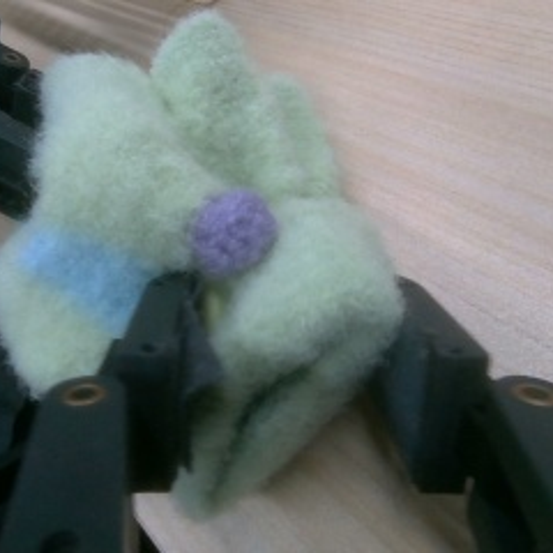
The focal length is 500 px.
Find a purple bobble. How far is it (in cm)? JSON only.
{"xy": [233, 226], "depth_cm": 8.7}
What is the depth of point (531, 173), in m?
0.115
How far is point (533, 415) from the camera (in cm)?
6.2
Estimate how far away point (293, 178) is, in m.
0.103
